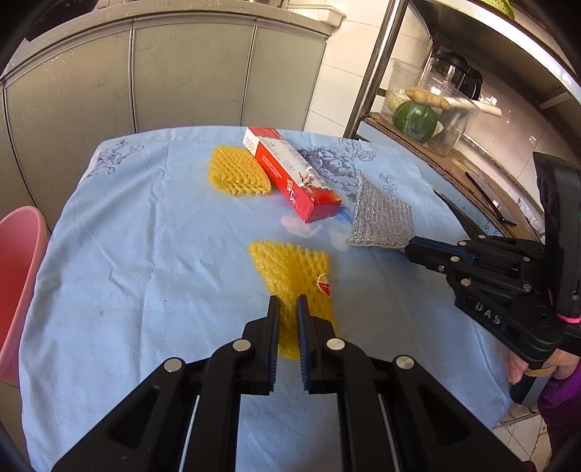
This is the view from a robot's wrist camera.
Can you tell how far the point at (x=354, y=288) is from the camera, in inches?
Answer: About 6.8 inches.
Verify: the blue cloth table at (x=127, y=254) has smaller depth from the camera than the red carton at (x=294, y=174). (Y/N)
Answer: Y.
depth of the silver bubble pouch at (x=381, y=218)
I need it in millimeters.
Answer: About 228 millimeters.
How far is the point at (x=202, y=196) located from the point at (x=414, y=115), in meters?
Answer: About 0.417 meters.
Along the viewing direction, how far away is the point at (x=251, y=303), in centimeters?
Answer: About 14.8 centimeters.
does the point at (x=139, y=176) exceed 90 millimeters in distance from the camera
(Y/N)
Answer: Y.
